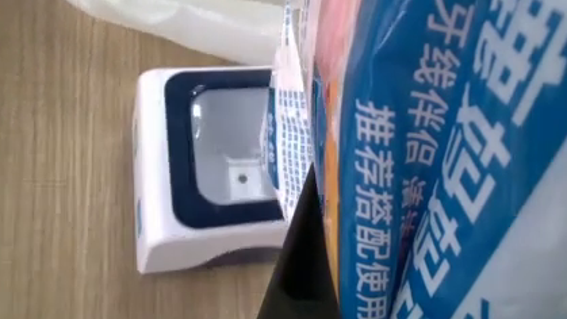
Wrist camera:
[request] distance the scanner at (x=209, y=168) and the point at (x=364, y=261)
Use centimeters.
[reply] approximately 15.1 centimetres
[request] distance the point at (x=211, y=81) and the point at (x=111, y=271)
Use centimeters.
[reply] approximately 10.7 centimetres
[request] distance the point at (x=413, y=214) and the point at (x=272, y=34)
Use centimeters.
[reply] approximately 22.6 centimetres
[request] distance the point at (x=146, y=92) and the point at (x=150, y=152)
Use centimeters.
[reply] approximately 3.4 centimetres
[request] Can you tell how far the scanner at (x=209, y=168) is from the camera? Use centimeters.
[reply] approximately 20.6 centimetres
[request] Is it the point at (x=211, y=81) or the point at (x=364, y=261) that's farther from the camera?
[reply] the point at (x=211, y=81)
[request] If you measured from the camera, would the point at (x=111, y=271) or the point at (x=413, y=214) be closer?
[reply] the point at (x=413, y=214)
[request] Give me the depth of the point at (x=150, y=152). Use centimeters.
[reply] approximately 21.0 centimetres
